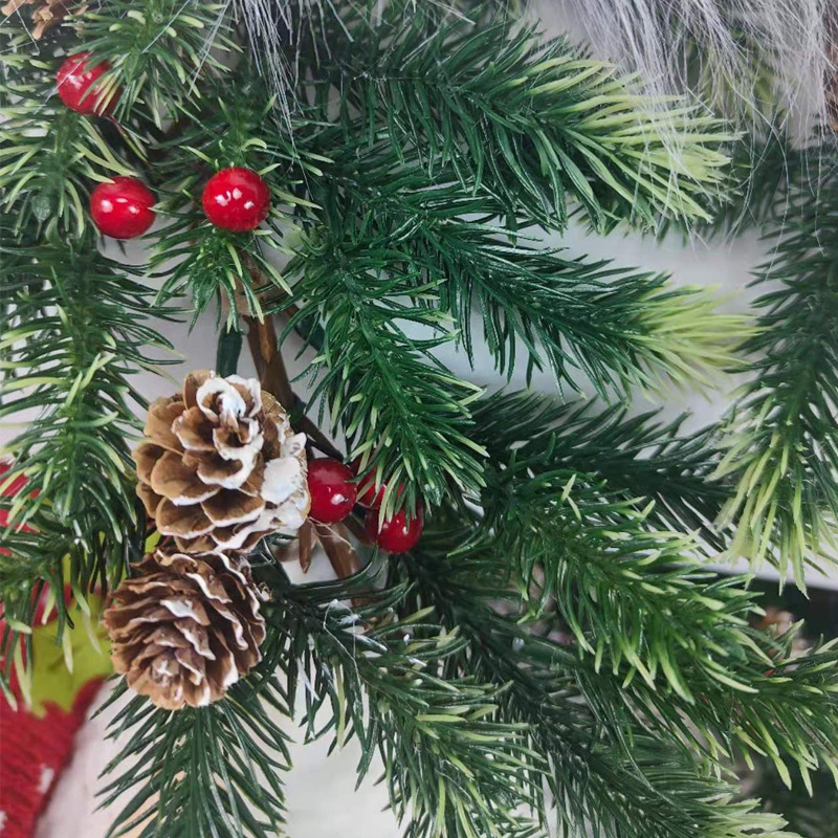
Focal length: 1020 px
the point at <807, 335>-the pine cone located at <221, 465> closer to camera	The pine cone located at <221, 465>
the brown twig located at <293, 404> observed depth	21.2 centimeters
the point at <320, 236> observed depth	18.9 centimeters
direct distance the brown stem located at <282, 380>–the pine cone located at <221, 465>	4.2 centimeters
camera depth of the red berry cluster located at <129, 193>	18.5 centimeters
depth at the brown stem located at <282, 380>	21.0 centimeters
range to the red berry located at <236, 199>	17.6 centimeters
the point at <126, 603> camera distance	17.1 centimeters
